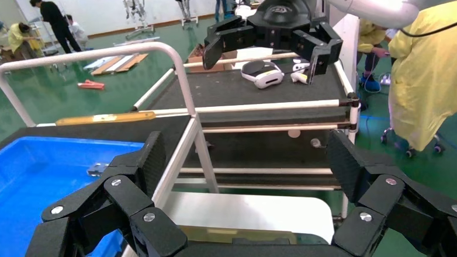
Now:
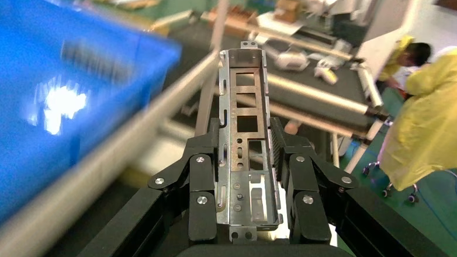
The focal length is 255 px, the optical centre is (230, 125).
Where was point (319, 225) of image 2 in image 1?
on the gripper
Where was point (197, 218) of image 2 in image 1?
on the gripper
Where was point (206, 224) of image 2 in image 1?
on the gripper
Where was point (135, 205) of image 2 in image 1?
on the gripper
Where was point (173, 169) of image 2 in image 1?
on the gripper
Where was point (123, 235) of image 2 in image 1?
on the gripper
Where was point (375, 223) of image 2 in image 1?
on the gripper
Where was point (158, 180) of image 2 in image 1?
on the gripper
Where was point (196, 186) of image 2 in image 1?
on the gripper
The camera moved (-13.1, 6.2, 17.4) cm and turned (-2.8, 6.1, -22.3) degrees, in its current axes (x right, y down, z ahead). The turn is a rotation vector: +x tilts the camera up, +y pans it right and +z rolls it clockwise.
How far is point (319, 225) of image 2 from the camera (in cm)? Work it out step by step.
Same point in image 1: it moves with the camera, so can't triangulate
Estimated depth ≈ 8.4 cm
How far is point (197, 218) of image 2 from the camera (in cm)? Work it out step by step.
Same point in image 1: it moves with the camera, so can't triangulate
Estimated depth ≈ 8.8 cm
